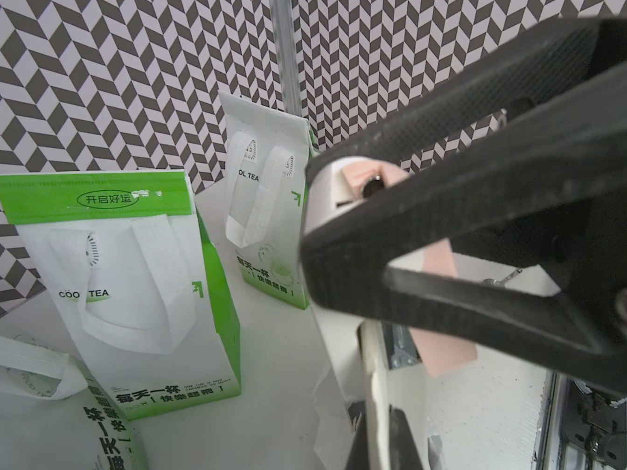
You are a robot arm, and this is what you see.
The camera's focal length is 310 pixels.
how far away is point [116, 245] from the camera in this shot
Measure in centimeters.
Looks like 28.4 cm.
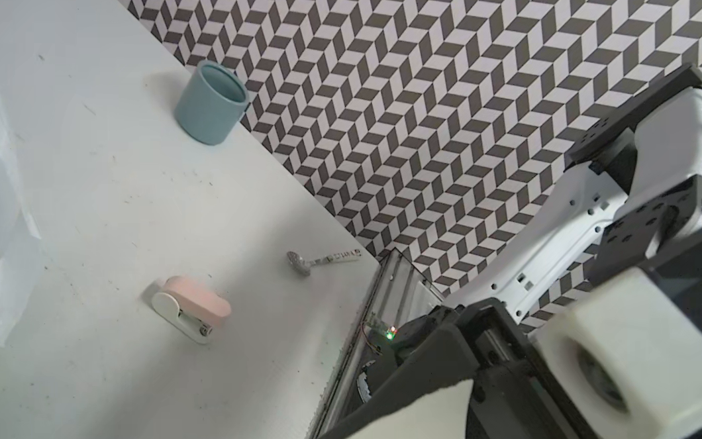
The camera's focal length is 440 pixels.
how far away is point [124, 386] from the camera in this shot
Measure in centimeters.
Looks like 32.4 cm.
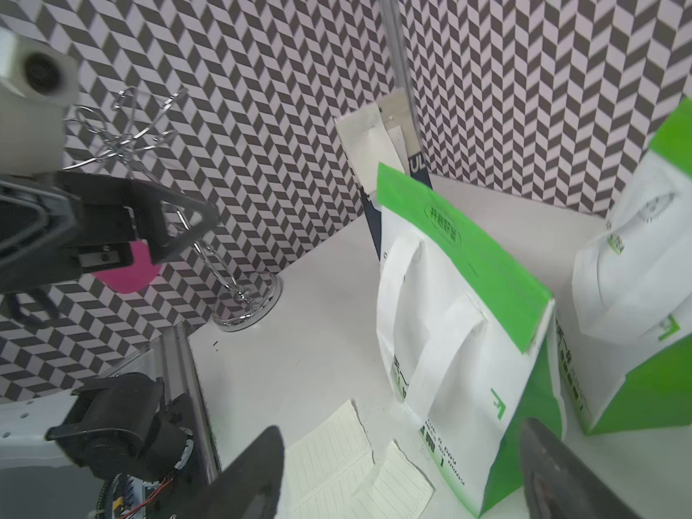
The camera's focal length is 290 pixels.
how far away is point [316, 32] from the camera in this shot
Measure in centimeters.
Looks like 60.5 cm.
